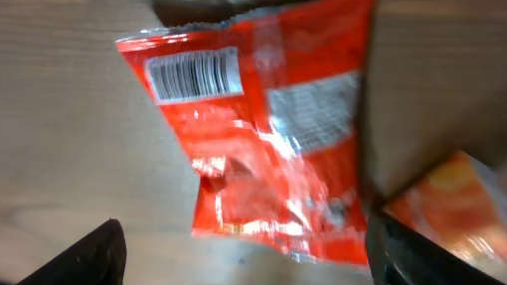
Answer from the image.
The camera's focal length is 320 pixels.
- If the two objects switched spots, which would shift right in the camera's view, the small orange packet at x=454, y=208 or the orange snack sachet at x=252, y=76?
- the orange snack sachet
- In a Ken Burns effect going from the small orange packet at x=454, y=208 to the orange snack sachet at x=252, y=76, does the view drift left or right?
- left
